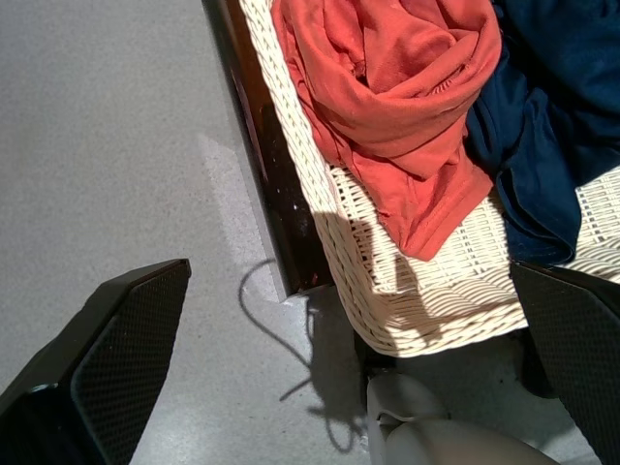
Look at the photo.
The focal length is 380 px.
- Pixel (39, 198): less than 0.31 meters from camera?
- No.
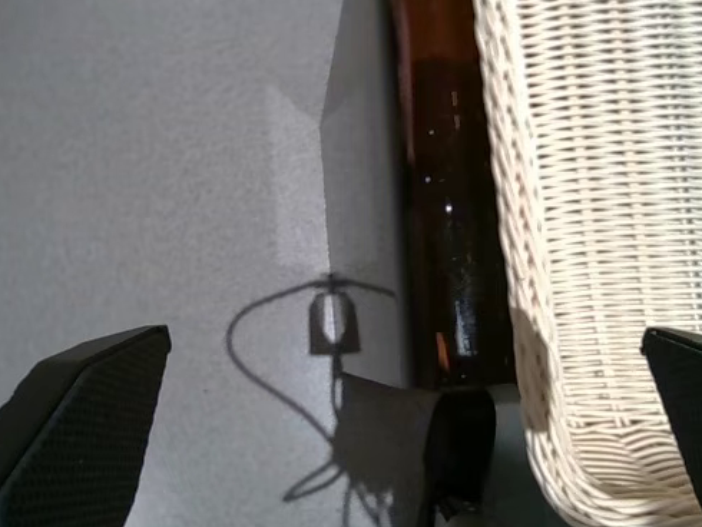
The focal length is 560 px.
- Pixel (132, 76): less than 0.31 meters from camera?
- No.
